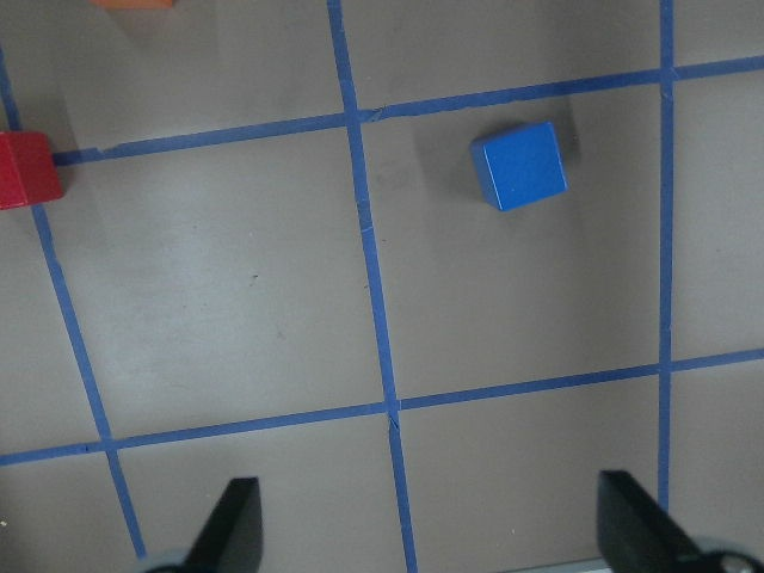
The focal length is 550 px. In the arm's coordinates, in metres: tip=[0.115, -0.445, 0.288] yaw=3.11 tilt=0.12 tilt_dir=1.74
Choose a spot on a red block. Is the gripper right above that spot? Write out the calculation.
Red block: at (30, 182)
Spot straight below the gripper: (391, 283)
Error right in the picture ~ -0.249 m
Error up in the picture ~ 0.088 m
Picture right, in the arm's axes = (cos(yaw), sin(yaw)) = (cos(3.11), sin(3.11)) = (-1.000, 0.032)
Picture up, in the arm's axes = (-sin(yaw), cos(yaw)) = (-0.032, -1.000)
Move = error right * picture right + error up * picture up = -0.249 * (-1.000, 0.032) + 0.088 * (-0.032, -1.000) = (0.246, -0.096) m
Target = tip + move = (0.115, -0.445) + (0.246, -0.096) = (0.361, -0.541) m
Length of the move = sqrt(0.246**2 + (-0.096)**2) = 0.264 m
Lined up (within 0.02 m)? 0.264 >= 0.02, so no
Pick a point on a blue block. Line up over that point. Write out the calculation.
Blue block: at (518, 164)
Spot straight below the gripper: (391, 283)
Error right in the picture ~ 0.087 m
Error up in the picture ~ 0.093 m
Picture right, in the arm's axes = (cos(yaw), sin(yaw)) = (cos(3.11), sin(3.11)) = (-1.000, 0.032)
Picture up, in the arm's axes = (-sin(yaw), cos(yaw)) = (-0.032, -1.000)
Move = error right * picture right + error up * picture up = 0.087 * (-1.000, 0.032) + 0.093 * (-0.032, -1.000) = (-0.090, -0.090) m
Target = tip + move = (0.115, -0.445) + (-0.090, -0.090) = (0.025, -0.535) m
Length of the move = sqrt((-0.090)**2 + (-0.090)**2) = 0.127 m
Lined up before the move (within 0.02 m)? 0.127 >= 0.02, so no
